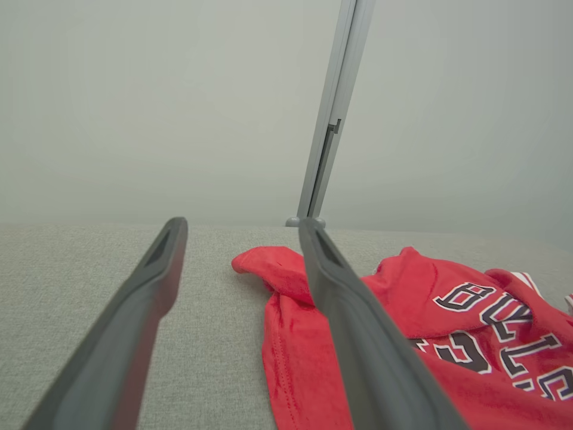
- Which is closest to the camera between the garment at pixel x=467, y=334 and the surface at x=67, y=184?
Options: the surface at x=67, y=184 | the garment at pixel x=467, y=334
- the garment at pixel x=467, y=334
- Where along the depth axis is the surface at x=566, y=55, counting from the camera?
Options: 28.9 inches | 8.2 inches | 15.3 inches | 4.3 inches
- 28.9 inches
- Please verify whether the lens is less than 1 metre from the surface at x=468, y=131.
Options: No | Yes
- Yes
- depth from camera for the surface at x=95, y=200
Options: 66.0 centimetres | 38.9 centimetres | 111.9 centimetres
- 66.0 centimetres
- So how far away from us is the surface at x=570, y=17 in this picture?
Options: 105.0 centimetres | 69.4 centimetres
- 69.4 centimetres
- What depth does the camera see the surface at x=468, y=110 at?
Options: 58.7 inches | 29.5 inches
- 29.5 inches
